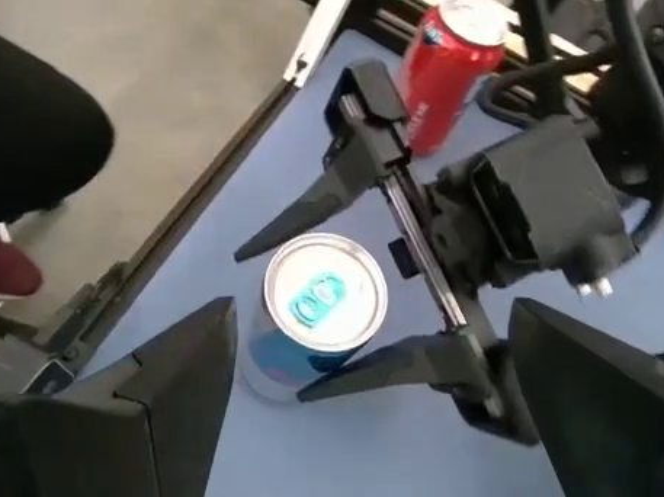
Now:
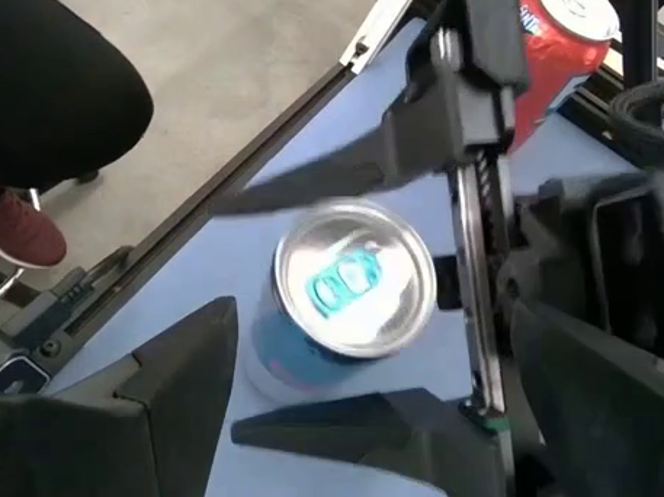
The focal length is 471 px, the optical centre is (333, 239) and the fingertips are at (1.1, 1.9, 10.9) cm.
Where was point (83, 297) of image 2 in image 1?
[92, 308]
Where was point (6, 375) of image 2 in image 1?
[44, 376]
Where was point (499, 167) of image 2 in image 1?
[409, 171]
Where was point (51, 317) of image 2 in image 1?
[71, 326]
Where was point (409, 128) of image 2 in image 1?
[345, 165]
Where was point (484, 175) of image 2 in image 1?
[402, 179]
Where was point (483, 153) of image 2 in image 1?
[396, 166]
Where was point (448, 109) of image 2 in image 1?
[366, 145]
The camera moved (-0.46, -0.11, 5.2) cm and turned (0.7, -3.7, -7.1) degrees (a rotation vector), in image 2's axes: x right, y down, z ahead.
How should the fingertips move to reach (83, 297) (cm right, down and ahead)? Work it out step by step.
Match in image 1: (92, 308)
Lens distortion: small
Corrected for the turn = (92, 308) rotated by (-0.7, 3.7, 7.1) degrees = (122, 284)
Parallax in x = 122 − 83 = 39 px
Pixels from centre = 122 − 333 = -211 px
Depth = (focal length × move right − pixels from centre × move ahead) / parallax = (471 × (-0.46) − (-211) × 5.2) / 39 = (-216.66 − (-1097.2)) / 39 = 880.54 / 39 = 22.6 cm
Right of the camera = (x − centre x) × depth / focal length = (83 − 333) × 22.6 / 471 = -12.0 cm
Down from the camera = (y − centre y) × depth / focal length = (297 − 239) × 22.6 / 471 = 2.8 cm
Offset = (right, down, depth) − fingertips = (-12.0, 2.8, 22.6) − (1.1, 1.9, 10.9) = (-13.1, 0.9, 11.7) cm
Between the fingers? no
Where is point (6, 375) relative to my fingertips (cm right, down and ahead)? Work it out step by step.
Match in image 1: (44, 376)
Lens distortion: small
Corrected for the turn = (44, 376) rotated by (-0.7, 3.7, 7.1) degrees = (69, 343)
Parallax in x = 69 − 6 = 63 px
Pixels from centre = 69 − 333 = -264 px
Depth = (focal length × move right − pixels from centre × move ahead) / parallax = (471 × (-0.46) − (-264) × 5.2) / 63 = (-216.66 − (-1372.8)) / 63 = 1156.14 / 63 = 18.4 cm
Right of the camera ≈ -13.0 cm
Down from the camera ≈ 5.4 cm
Offset = (right, down, depth) − fingertips = (-13.0, 5.4, 18.4) − (1.1, 1.9, 10.9) = (-14.1, 3.5, 7.5) cm
Between the fingers? no
